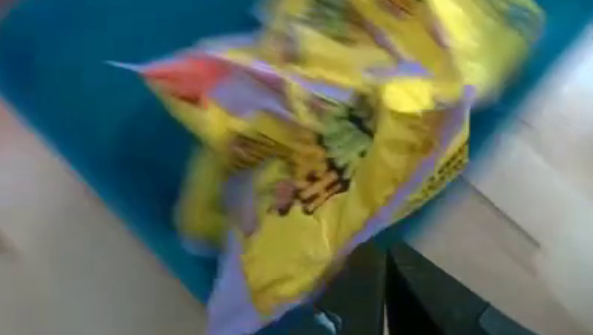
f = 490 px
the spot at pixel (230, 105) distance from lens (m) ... 0.14
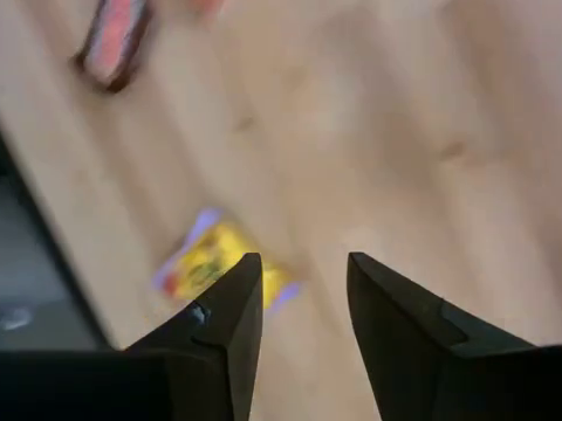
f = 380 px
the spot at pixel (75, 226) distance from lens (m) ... 0.29
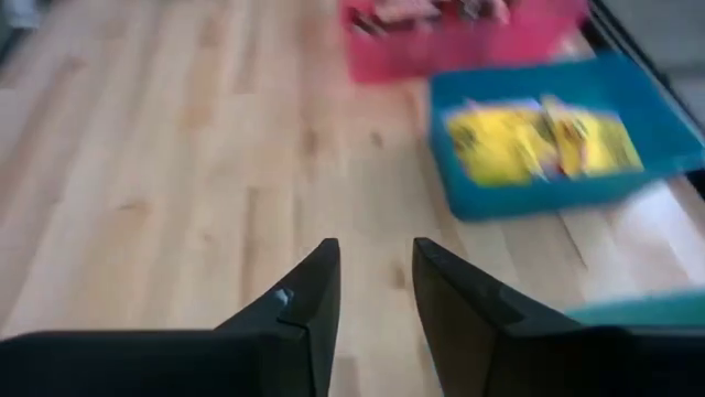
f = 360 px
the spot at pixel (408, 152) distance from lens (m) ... 0.35
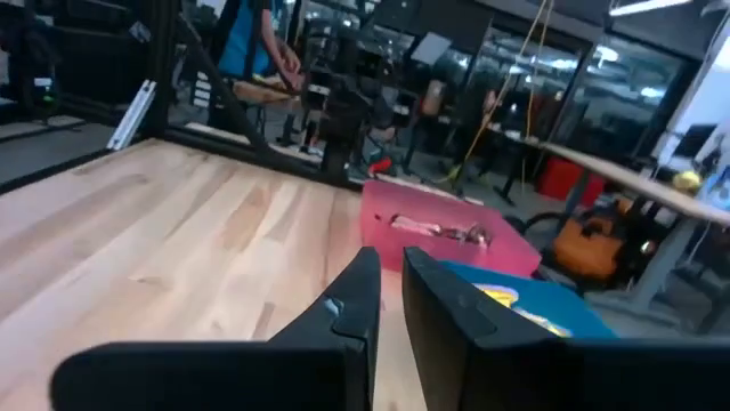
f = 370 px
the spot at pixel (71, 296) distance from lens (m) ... 0.31
